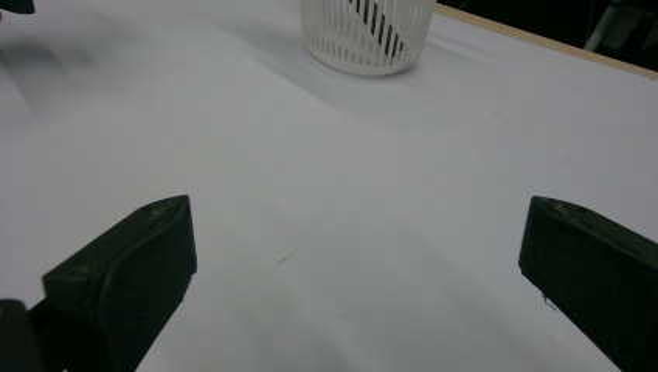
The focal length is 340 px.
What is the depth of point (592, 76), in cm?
32.8
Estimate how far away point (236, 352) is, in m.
0.146
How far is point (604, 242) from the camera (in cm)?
6.7
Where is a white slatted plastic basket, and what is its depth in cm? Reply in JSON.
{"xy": [363, 34], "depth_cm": 28.6}
